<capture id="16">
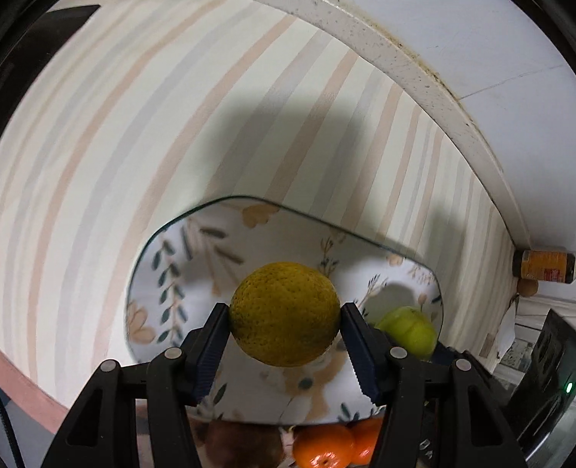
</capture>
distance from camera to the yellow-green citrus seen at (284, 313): 0.094 metres.
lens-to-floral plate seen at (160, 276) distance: 0.126 metres.
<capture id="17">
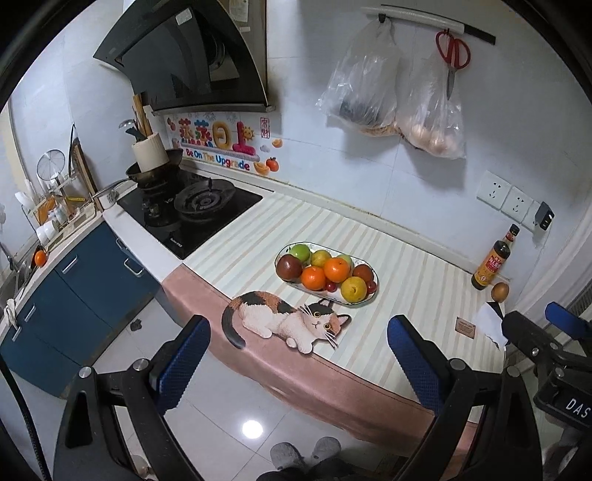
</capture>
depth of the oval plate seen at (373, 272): 0.572 metres.
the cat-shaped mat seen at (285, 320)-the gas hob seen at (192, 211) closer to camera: The cat-shaped mat.
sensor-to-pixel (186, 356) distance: 0.083 metres.
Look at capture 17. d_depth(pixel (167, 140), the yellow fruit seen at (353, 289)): 0.594 metres.
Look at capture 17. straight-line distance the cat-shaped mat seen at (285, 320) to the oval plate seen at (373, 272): 0.256 metres.
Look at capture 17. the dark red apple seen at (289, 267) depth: 0.532 metres.
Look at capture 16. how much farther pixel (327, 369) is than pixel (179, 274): 0.039 metres.
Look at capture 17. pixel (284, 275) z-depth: 0.535 metres.
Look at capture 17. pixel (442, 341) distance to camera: 0.462 metres.
